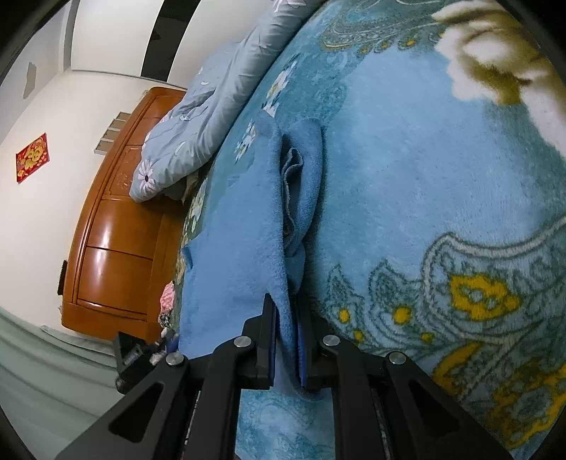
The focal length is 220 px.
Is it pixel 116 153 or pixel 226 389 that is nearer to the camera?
pixel 226 389

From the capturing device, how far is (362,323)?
90mm

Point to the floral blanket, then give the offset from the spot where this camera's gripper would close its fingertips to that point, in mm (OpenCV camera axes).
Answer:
(425, 177), offset (60, -65, -54)

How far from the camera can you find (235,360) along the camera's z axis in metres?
0.067

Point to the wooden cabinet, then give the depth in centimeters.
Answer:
[117, 255], 80.7 centimeters

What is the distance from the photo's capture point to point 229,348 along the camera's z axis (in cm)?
7.3

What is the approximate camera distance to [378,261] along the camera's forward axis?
91mm

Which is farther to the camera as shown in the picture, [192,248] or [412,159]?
[192,248]

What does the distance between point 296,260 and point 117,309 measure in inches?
39.78

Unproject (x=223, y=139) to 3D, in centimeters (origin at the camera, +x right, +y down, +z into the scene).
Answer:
(-18.1, -32.1, 60.0)

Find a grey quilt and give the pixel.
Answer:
(198,120)

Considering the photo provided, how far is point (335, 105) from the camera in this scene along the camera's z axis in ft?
0.473

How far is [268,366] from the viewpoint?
0.222ft

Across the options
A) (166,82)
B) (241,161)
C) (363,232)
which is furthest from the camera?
(166,82)

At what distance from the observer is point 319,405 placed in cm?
9.6

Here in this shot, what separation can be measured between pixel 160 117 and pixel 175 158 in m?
0.802

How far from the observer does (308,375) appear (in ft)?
0.207

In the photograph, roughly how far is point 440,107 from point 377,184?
0.054 m

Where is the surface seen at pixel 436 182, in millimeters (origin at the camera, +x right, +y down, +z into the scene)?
(63, -25, 69)

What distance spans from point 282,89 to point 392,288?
1.047 feet
